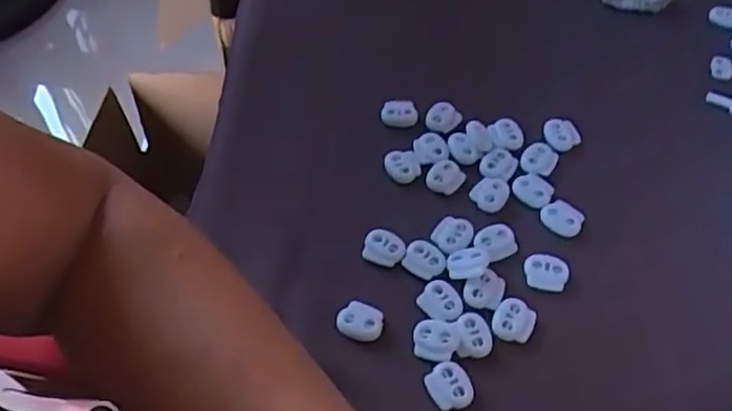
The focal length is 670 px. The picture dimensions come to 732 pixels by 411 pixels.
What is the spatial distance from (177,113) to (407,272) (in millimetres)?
569

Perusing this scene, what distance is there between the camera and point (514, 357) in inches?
12.69

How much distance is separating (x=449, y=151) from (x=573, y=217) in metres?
0.08

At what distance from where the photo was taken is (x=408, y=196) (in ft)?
1.29

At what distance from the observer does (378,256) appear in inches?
13.90

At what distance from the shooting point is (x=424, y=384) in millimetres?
312

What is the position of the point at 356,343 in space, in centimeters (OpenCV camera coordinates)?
(-0.5, 6.7, 32.6)

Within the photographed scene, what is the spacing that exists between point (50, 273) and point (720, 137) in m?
0.38

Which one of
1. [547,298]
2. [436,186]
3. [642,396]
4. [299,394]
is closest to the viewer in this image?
[299,394]

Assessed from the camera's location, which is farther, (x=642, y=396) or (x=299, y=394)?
(x=642, y=396)

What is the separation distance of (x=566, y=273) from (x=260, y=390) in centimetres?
17.6

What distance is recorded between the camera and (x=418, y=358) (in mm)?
321

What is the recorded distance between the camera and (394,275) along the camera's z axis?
0.35m

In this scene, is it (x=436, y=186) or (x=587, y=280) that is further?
(x=436, y=186)

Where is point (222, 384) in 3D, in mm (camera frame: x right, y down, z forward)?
(-54, 68, 253)

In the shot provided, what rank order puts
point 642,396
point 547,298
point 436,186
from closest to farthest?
point 642,396 → point 547,298 → point 436,186

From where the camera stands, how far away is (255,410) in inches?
9.63

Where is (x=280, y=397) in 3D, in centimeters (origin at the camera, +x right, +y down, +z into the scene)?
(-3.2, 7.3, 25.2)

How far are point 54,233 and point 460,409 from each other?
194 mm

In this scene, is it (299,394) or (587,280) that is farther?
(587,280)

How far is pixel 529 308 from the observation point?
333 millimetres

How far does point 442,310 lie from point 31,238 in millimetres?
189

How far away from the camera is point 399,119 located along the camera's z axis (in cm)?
41.8
